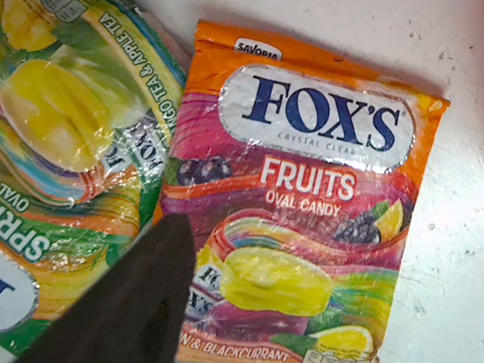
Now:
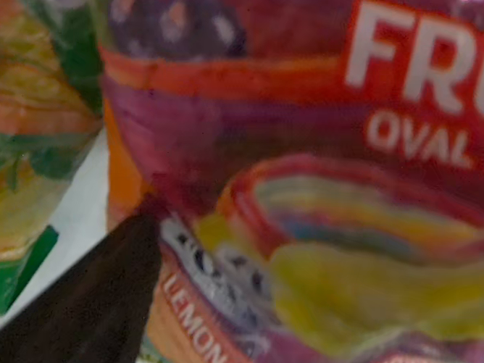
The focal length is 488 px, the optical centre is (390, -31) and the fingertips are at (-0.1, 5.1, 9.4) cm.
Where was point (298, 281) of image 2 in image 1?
[235, 265]
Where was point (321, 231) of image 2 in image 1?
[247, 241]
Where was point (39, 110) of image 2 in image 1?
[122, 221]
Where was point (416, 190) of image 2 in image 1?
[279, 219]
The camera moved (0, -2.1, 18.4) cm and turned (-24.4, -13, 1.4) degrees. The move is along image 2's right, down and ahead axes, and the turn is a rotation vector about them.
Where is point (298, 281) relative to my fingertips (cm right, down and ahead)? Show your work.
Match in image 1: (235, 265)
Lens distortion: small, but non-square pixels can throw off triangulation
Depth by eye ≈ 7.9 cm
Right of the camera ≈ -1.5 cm
Down from the camera ≈ 4.7 cm
From the fingertips = (right, down, depth) − fingertips = (-1.5, 4.7, 7.9) − (-0.1, 5.1, 9.4) = (-1.4, -0.4, -1.5) cm
Would closing now pinch that exact spot? yes
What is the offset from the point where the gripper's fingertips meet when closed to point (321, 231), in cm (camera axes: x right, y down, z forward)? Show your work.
Match in image 1: (247, 241)
Lens distortion: small, but non-square pixels can throw off triangulation
Depth by eye ≈ 7.5 cm
Right of the camera ≈ -1.1 cm
Down from the camera ≈ 3.8 cm
From the fingertips = (right, down, depth) − fingertips = (-1.1, 3.8, 7.5) − (-0.1, 5.1, 9.4) = (-1.0, -1.3, -1.9) cm
Would closing now pinch that exact spot? no
